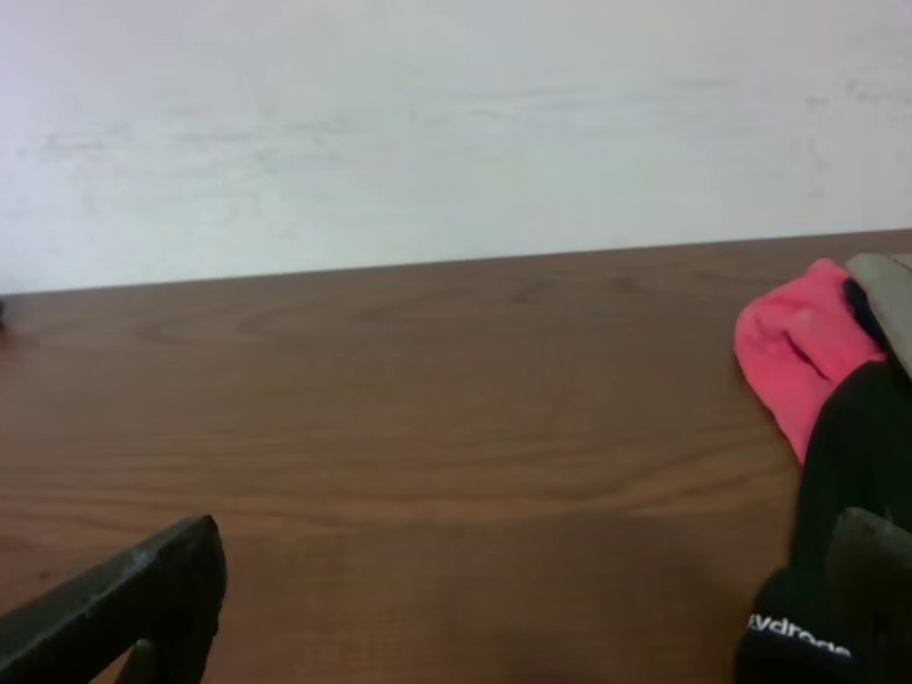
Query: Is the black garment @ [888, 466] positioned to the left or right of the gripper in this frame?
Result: right
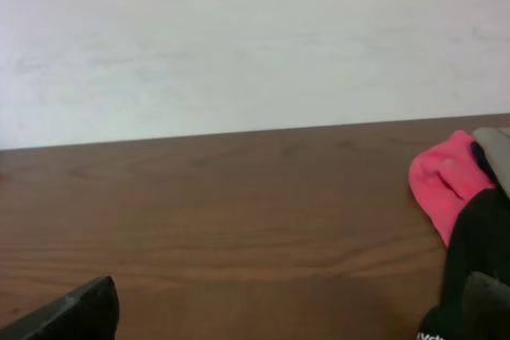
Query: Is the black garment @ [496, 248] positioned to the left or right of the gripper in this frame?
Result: right
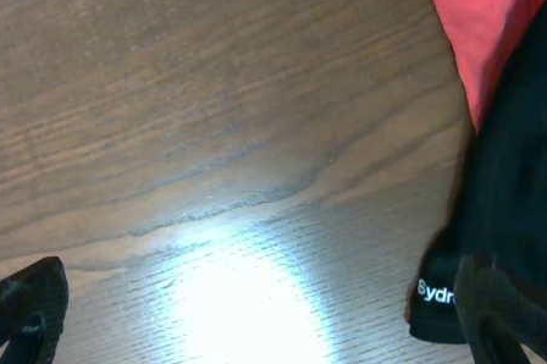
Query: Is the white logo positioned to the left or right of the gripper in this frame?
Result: right
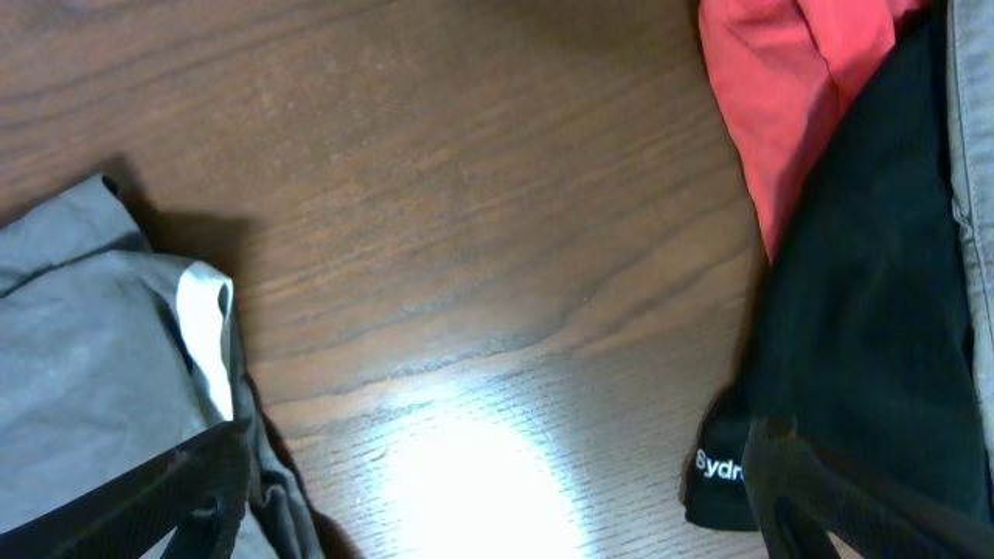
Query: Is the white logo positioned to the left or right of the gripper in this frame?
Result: right
